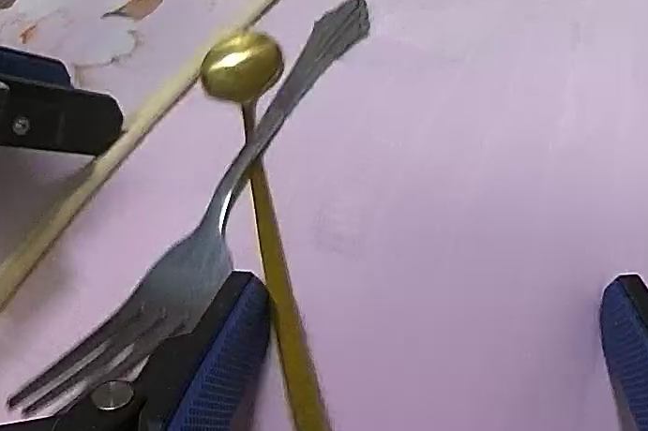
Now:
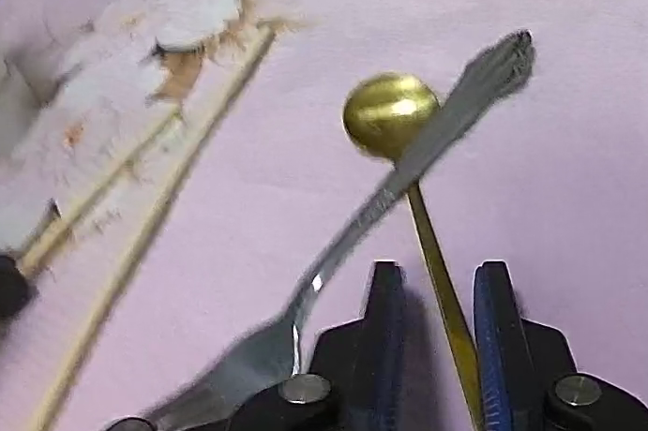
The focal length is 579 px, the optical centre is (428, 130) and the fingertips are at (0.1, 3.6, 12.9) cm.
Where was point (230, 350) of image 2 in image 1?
[153, 267]
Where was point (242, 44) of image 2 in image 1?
out of view
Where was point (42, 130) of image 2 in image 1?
out of view
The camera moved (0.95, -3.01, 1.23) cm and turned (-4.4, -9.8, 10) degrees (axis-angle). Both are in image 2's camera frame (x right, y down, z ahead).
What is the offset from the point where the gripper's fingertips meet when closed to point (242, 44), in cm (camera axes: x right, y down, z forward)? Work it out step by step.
Match in image 1: out of view, so can't triangulate
Depth ≈ 22.9 cm
Right of the camera ≈ -7.7 cm
Down from the camera ≈ -3.6 cm
Offset = (right, down, depth) − fingertips = (-7.7, -3.6, 22.9) − (0.1, 3.6, 12.9) = (-7.8, -7.2, 10.0) cm
Between the fingers? no
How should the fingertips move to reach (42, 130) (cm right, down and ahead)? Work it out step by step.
Match in image 1: out of view, so can't triangulate
Depth ≈ 20.8 cm
Right of the camera ≈ -16.5 cm
Down from the camera ≈ 0.0 cm
Offset = (right, down, depth) − fingertips = (-16.5, 0.0, 20.8) − (0.1, 3.6, 12.9) = (-16.6, -3.6, 7.9) cm
Between the fingers? no
